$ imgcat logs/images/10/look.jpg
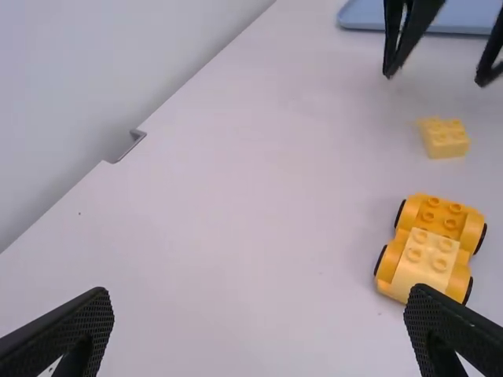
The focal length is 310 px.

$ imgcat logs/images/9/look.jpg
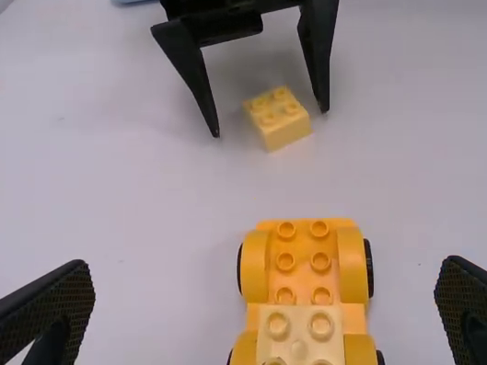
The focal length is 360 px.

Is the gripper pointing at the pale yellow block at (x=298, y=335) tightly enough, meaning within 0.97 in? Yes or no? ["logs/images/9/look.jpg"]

No.

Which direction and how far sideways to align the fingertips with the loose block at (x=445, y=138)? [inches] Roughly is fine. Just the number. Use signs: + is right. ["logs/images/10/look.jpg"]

7

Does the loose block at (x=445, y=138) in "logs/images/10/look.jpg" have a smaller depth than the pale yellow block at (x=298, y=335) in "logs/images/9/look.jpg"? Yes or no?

No.

